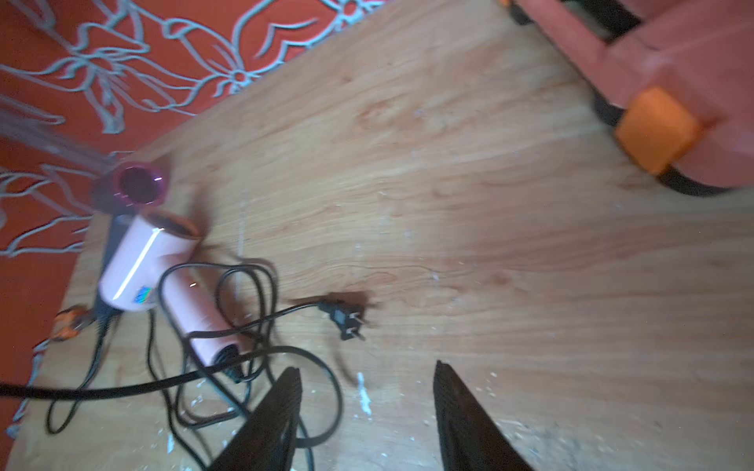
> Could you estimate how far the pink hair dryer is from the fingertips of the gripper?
348mm
